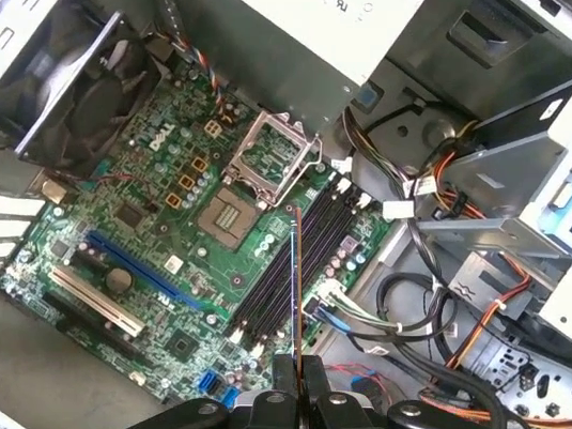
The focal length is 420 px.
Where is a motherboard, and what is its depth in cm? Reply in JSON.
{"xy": [156, 262], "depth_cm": 35.3}
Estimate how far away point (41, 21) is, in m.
0.193
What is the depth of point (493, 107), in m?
0.322
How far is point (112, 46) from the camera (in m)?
0.223
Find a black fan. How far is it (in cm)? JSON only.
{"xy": [86, 73], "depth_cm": 21.8}
